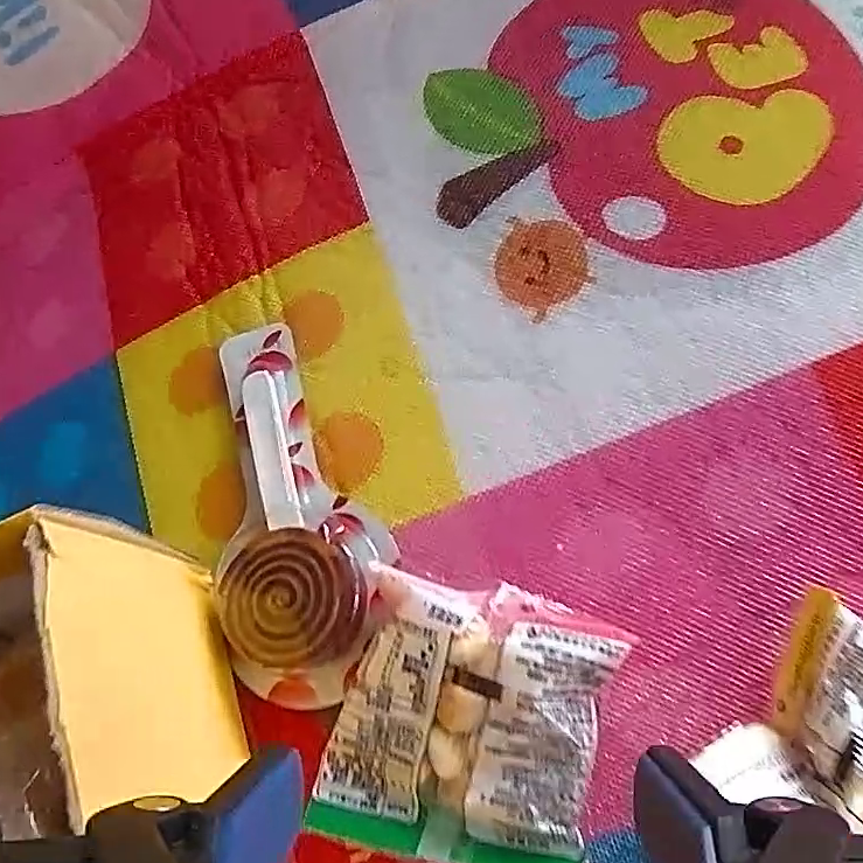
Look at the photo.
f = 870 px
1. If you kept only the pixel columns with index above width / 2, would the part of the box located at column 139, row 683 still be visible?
no
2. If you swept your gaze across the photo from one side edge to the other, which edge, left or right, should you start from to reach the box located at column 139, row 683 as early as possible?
left
